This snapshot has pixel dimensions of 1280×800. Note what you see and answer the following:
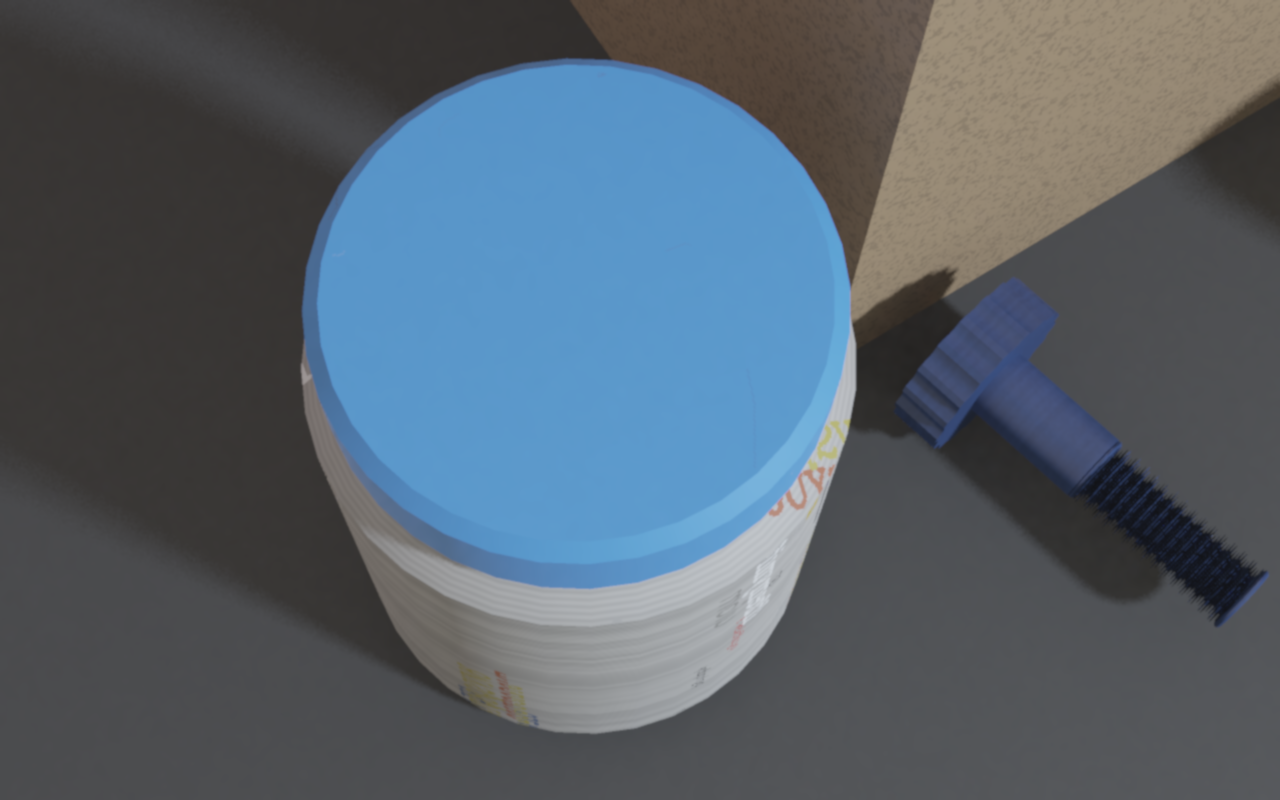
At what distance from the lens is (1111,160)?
1.036 ft

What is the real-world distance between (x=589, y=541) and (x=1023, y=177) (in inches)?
4.50

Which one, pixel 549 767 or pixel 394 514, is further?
pixel 549 767

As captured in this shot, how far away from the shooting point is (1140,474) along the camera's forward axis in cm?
30.2

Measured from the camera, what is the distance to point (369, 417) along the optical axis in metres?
0.219

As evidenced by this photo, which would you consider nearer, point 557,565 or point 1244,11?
point 557,565

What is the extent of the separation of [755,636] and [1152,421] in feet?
0.274

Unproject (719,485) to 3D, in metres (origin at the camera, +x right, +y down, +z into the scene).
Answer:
(0.009, 0.010, 0.217)

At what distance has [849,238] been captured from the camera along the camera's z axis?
11.15 inches

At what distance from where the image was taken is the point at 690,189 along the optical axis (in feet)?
0.754

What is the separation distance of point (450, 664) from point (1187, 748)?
0.381 ft

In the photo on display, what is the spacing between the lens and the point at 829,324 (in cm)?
22.4

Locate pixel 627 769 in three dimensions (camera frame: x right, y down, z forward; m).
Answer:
(-0.002, 0.057, 0.301)

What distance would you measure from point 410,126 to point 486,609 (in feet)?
0.191

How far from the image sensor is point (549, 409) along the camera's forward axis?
0.722 feet

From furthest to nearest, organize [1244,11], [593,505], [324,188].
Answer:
[324,188]
[1244,11]
[593,505]

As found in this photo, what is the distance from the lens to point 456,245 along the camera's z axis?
8.93 inches

